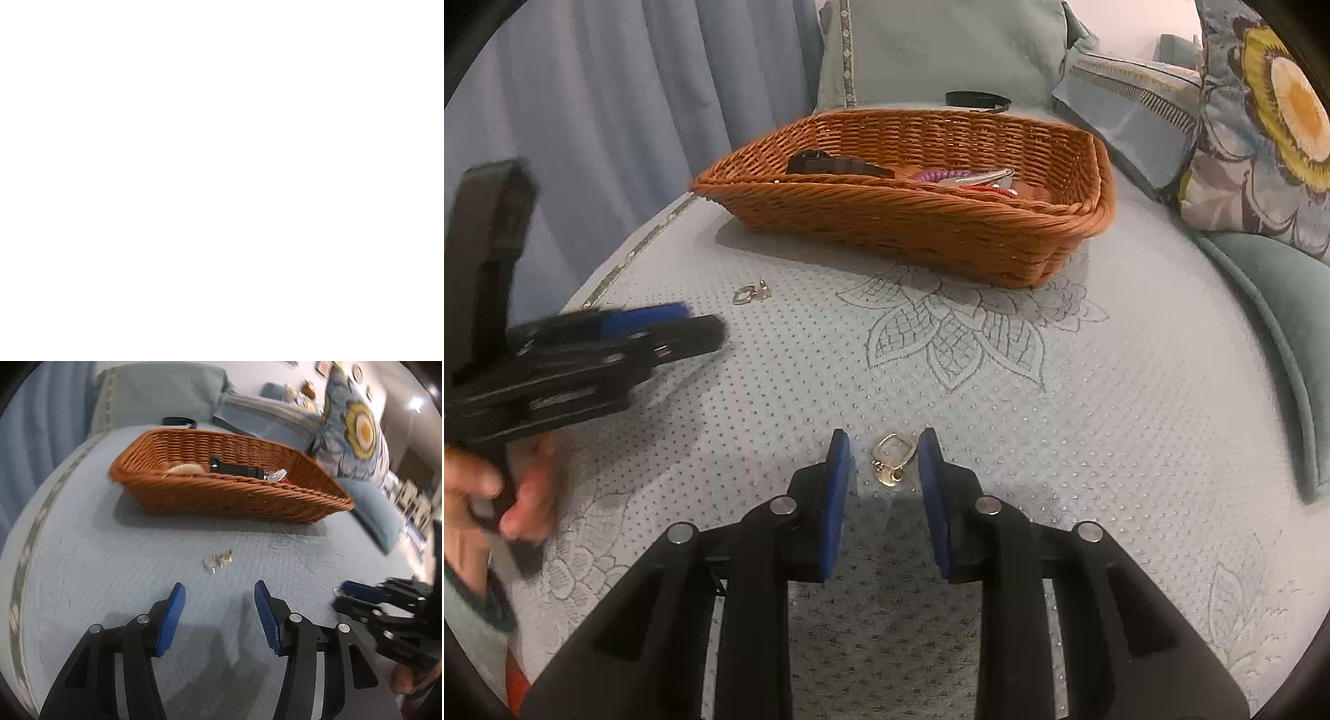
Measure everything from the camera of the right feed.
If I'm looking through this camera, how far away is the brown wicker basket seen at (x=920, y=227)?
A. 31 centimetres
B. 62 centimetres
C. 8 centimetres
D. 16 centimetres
D
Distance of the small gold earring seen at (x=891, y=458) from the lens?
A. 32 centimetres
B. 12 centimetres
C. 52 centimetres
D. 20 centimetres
B
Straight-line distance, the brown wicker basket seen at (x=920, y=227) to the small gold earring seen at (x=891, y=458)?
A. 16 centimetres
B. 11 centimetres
B
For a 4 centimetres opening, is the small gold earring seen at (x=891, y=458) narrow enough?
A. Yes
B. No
A
